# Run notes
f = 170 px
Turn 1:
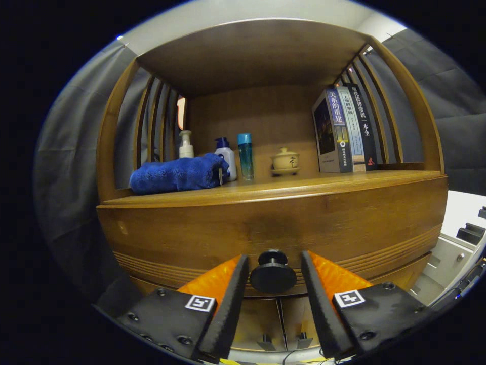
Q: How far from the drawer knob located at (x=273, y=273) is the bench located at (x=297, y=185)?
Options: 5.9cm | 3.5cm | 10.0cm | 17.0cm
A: 10.0cm
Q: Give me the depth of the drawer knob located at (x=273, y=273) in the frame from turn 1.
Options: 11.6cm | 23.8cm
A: 11.6cm
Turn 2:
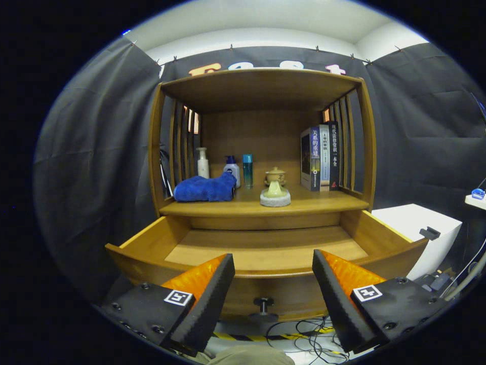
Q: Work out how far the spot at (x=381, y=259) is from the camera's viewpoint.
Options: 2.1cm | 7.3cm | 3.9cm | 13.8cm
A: 13.8cm
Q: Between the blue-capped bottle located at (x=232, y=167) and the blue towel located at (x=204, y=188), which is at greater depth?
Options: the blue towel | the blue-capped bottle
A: the blue-capped bottle
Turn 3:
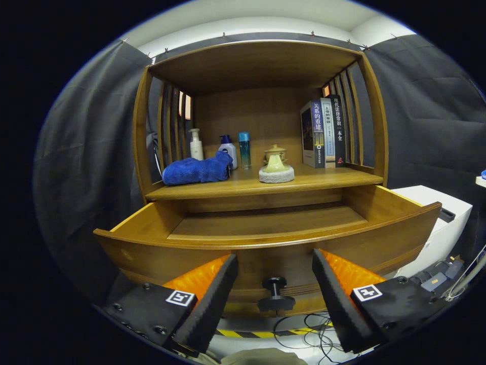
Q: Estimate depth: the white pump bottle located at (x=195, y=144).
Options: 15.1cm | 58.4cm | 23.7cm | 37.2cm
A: 58.4cm
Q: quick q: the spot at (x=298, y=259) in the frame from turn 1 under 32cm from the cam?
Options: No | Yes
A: Yes
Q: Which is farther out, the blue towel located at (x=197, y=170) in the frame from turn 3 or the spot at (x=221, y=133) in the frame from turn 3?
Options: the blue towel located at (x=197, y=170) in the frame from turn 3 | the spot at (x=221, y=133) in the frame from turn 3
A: the spot at (x=221, y=133) in the frame from turn 3
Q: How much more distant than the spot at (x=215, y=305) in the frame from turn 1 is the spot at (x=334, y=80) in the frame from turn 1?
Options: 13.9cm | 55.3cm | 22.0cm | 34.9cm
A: 34.9cm
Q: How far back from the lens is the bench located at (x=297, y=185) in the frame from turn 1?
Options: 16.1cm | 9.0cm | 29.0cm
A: 16.1cm
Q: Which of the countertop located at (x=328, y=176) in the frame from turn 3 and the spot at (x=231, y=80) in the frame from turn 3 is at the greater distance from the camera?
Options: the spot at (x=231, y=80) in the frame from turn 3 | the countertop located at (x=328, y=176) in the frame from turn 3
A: the spot at (x=231, y=80) in the frame from turn 3
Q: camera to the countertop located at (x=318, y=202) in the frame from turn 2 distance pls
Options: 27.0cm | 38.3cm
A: 38.3cm
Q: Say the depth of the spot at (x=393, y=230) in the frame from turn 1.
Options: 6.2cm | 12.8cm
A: 12.8cm
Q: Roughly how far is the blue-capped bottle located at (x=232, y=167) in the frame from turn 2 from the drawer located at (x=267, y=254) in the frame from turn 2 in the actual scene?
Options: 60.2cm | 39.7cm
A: 39.7cm
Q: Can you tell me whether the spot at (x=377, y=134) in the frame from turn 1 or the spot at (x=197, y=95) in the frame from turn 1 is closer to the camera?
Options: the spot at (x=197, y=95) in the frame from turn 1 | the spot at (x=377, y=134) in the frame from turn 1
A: the spot at (x=377, y=134) in the frame from turn 1
